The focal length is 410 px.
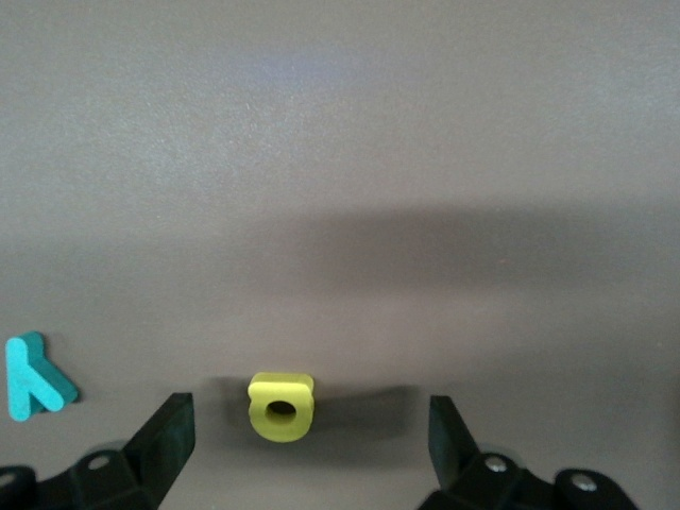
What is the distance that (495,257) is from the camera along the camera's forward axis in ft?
0.49

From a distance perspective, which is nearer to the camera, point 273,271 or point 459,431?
point 459,431

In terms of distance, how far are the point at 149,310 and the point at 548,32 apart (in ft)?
0.57

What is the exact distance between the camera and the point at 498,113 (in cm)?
14.0

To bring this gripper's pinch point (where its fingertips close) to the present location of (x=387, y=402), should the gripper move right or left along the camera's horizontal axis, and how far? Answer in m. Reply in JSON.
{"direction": "right", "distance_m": 0.028}

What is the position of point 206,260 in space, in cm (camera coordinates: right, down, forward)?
(-5.1, 0.2, 15.4)

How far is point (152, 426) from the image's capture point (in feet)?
0.41

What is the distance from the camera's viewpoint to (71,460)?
0.17 metres

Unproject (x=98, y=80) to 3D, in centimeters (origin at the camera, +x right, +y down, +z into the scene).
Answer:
(-8.7, -6.3, 14.5)

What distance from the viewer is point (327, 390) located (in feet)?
0.53

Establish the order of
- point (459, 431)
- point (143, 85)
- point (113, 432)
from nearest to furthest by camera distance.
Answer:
point (459, 431) < point (143, 85) < point (113, 432)

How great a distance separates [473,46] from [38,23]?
15.1 centimetres

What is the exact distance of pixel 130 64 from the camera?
0.14 meters

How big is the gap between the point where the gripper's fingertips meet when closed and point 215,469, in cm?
5.1

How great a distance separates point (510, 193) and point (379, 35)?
0.07 metres

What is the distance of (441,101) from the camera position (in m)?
0.14

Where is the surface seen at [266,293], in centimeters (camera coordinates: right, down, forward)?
(-2.9, 1.4, 15.5)

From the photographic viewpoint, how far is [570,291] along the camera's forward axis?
0.15 m

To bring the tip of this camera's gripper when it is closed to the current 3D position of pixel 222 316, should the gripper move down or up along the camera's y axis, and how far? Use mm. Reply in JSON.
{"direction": "up", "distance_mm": 37}

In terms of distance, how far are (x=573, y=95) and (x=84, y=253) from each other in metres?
0.19

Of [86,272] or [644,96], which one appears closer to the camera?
[644,96]

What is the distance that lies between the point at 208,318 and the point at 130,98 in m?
0.09

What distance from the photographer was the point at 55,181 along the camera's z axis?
15.2cm

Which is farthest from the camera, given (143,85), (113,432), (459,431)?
(113,432)

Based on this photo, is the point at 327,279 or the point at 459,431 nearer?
the point at 459,431

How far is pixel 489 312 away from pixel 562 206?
4.6 centimetres

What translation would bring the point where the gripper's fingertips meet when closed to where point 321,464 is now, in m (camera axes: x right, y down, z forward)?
(0.002, 0.025, 0.002)
